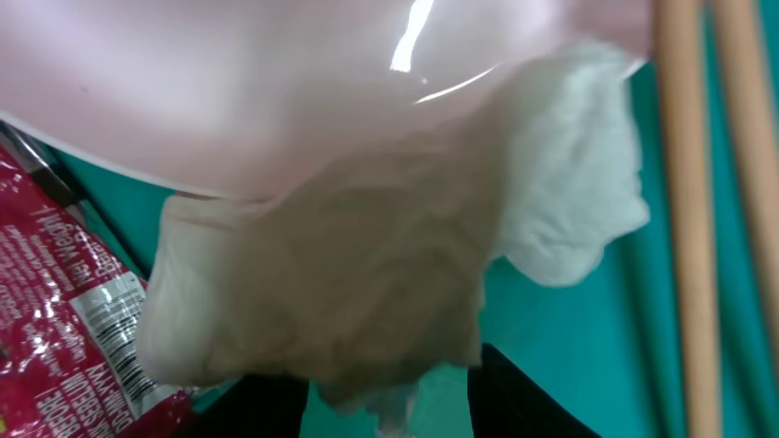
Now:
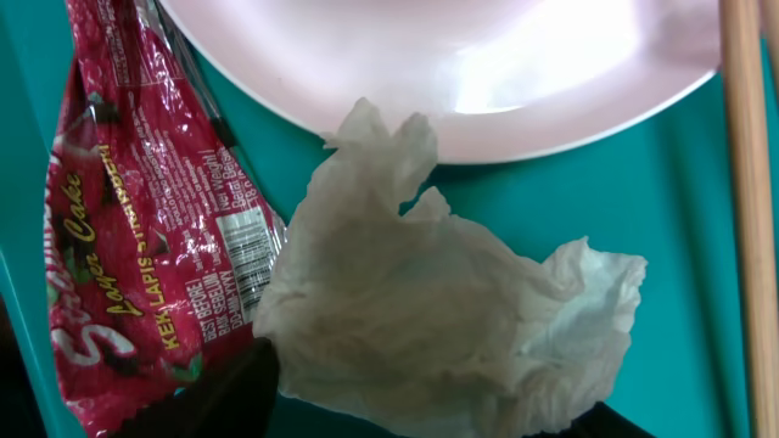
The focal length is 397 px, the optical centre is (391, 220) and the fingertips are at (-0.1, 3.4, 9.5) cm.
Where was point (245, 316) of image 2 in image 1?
[135, 410]
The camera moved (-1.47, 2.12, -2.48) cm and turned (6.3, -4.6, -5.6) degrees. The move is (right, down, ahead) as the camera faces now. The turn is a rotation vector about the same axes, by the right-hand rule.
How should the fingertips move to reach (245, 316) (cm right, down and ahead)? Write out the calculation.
Same point in image 1: (135, 410)
Lens distortion: small
Without the rotation = (135, 410) rotated by (-6.3, 4.6, 5.6) degrees = (146, 430)
Parallax in y = 430 - 316 = 114 px
Pixels from centre = 430 - 220 = 210 px
Depth = (focal length * move down - pixels from centre * move ahead) / parallax = (397 * 2.12 - 210 * (-2.48)) / 114 = (841.64 - (-520.8)) / 114 = 1362.44 / 114 = 12.0 cm
Right of the camera = (x - centre x) * depth / focal length = (245 - 391) * 12.0 / 397 = -4.4 cm
Down from the camera = (y - centre y) * depth / focal length = (316 - 220) * 12.0 / 397 = 2.9 cm
Offset = (right, down, depth) - fingertips = (-4.4, 2.9, 12.0) - (-0.1, 3.4, 9.5) = (-4.3, -0.5, 2.5) cm
Between the fingers? no
